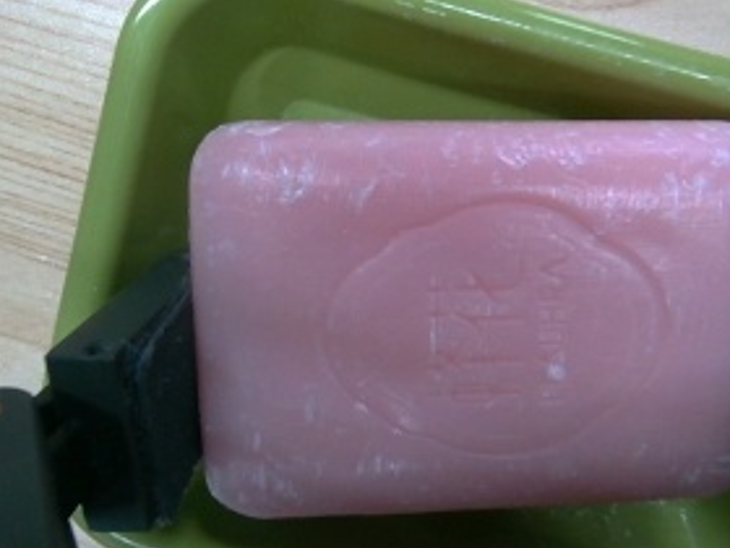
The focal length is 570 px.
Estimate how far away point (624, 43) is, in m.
0.07
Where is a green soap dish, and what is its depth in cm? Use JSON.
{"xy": [280, 30], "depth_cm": 8.7}
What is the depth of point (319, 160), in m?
0.06
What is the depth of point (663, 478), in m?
0.07
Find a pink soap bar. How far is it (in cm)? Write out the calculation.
Location: (483, 283)
Edges: (482, 123), (482, 507)
Size in the image = 507 - 123 = 384 px
Physical size ~ 4.7 cm
Distance = focal length * physical size / size in the image = 570 * 4.7 / 384 = 7.0 cm
